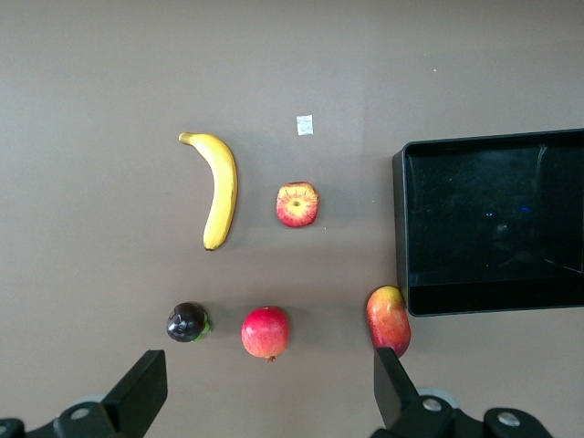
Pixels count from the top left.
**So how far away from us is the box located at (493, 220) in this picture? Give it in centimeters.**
About 56.7 centimeters

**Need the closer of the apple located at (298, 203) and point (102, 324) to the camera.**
The apple located at (298, 203)

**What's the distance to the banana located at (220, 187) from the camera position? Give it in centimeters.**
About 54.2 centimeters

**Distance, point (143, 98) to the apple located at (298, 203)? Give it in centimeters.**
About 30.6 centimeters

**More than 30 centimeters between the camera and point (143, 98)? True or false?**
True

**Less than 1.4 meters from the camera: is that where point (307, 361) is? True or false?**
True

